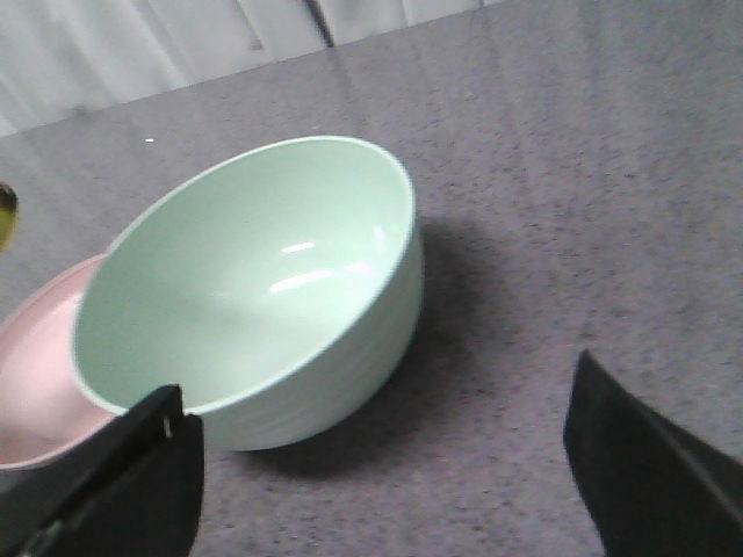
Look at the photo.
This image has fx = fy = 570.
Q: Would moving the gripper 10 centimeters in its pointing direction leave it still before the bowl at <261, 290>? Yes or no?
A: Yes
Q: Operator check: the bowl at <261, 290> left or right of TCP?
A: left
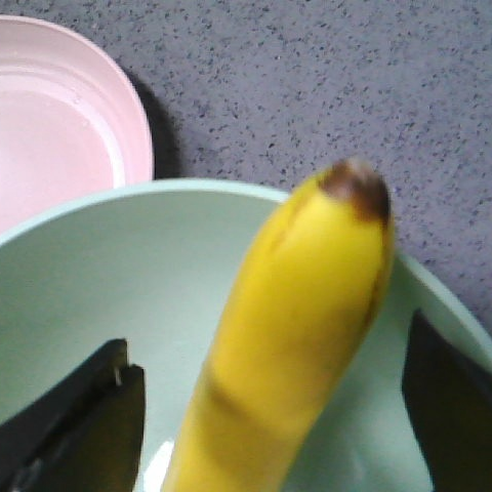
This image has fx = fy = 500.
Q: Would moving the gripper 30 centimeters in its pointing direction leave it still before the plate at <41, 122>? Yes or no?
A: No
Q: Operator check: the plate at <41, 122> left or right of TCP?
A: left
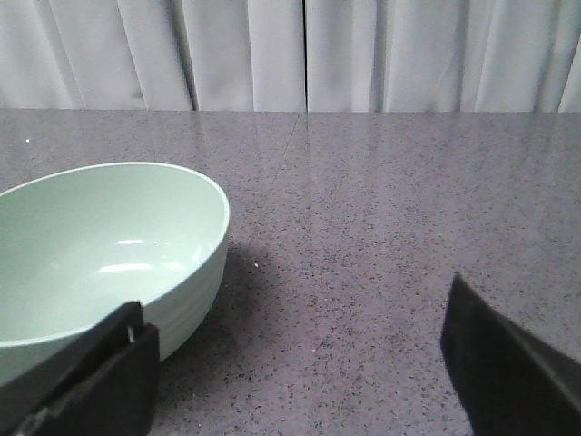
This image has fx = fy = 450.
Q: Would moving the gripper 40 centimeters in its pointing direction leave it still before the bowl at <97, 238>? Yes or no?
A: No
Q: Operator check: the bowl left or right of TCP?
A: left
